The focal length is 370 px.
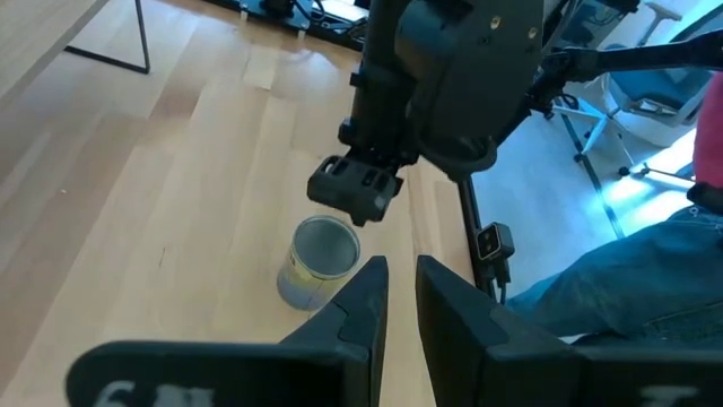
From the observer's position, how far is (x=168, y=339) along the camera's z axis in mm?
351

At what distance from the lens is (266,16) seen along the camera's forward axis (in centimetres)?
67.3

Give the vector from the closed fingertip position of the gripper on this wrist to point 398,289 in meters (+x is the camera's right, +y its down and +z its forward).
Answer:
(0.033, 0.087, 0.360)

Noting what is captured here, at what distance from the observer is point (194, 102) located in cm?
52.6

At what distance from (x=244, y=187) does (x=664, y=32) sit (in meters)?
2.807

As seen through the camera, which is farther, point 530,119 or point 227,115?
point 530,119

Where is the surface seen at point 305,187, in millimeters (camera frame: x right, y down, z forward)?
(-82, -28, 509)

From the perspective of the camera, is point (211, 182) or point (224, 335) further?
point (211, 182)

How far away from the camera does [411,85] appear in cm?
25.1

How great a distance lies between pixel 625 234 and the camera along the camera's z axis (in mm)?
2184

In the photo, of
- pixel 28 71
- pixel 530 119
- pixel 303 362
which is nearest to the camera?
pixel 303 362

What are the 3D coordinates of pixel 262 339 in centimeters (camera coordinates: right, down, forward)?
(-10.6, 13.8, 38.0)

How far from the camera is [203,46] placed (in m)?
0.599

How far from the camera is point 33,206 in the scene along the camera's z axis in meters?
0.375

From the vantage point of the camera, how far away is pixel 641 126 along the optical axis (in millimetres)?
2448

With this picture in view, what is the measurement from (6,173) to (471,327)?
0.514 metres

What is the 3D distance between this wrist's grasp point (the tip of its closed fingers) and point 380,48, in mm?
184

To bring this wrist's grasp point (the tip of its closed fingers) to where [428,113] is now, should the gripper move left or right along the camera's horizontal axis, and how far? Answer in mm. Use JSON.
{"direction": "right", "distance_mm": 25}

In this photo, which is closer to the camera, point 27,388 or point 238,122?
point 27,388

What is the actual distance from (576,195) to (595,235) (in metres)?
0.290

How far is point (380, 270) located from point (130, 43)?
63.7 cm

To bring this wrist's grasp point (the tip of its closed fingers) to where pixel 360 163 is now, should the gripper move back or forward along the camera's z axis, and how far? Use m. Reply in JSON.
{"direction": "forward", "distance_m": 0.147}

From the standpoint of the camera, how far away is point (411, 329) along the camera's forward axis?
0.444 meters

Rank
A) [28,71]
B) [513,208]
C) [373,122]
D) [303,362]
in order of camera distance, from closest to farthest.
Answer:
[303,362] → [373,122] → [28,71] → [513,208]

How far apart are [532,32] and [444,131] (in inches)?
2.55

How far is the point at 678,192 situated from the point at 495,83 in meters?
3.410

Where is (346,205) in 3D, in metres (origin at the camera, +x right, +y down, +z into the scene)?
(-0.012, -0.001, 0.243)
